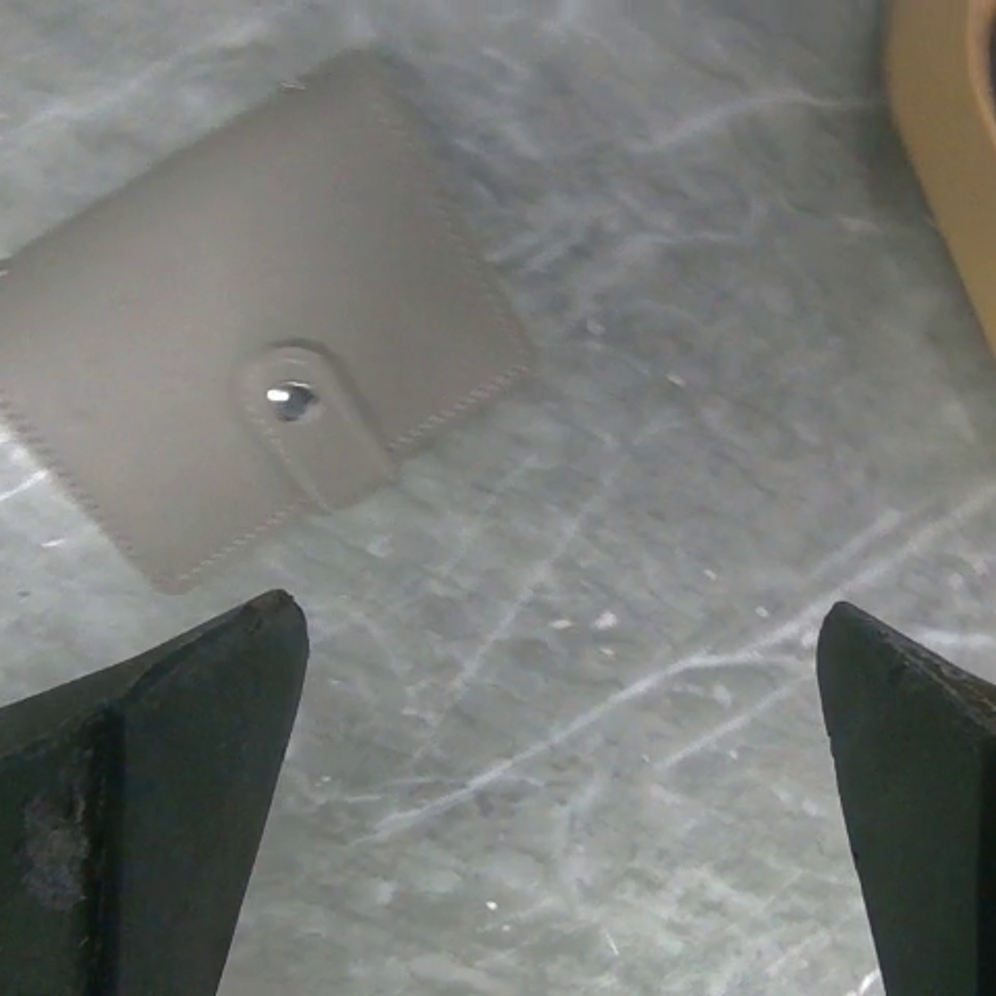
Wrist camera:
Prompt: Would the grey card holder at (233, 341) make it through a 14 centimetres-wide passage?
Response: Yes.

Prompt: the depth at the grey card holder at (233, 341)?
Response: 0.197 metres.

